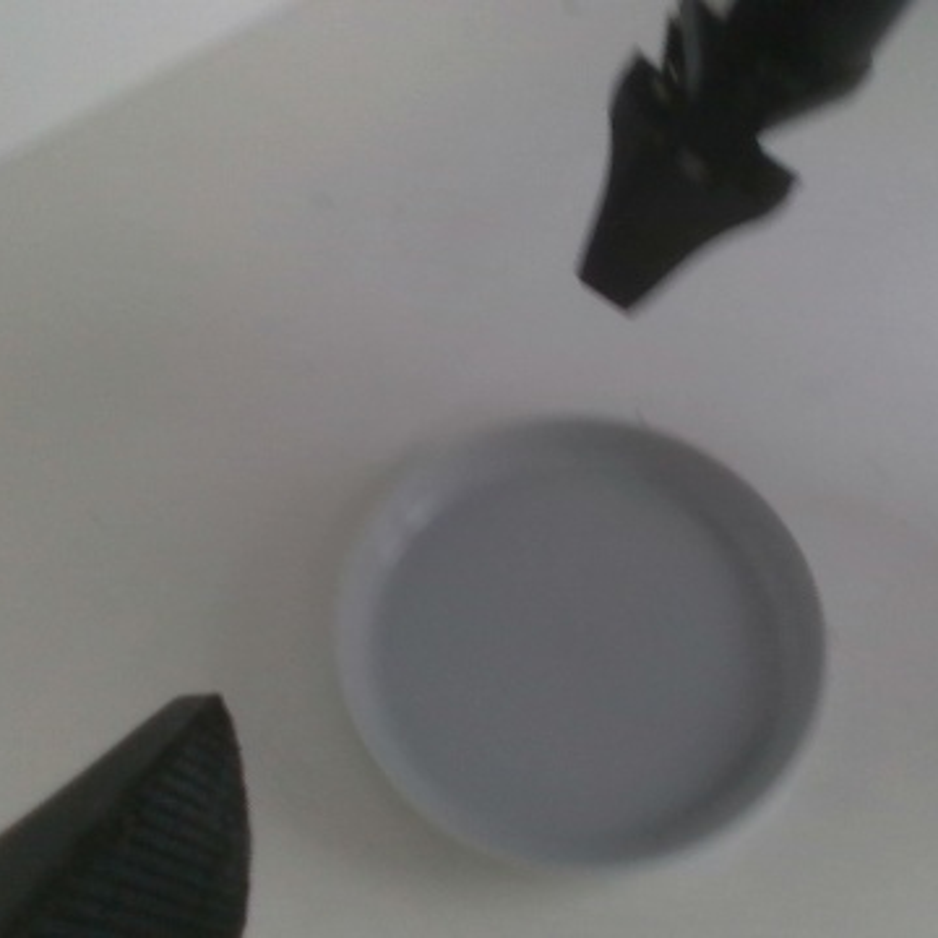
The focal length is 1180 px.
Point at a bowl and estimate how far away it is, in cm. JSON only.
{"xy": [600, 704], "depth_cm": 46.0}
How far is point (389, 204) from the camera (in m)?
0.658
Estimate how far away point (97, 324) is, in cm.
59.0
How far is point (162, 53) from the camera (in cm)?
64.9
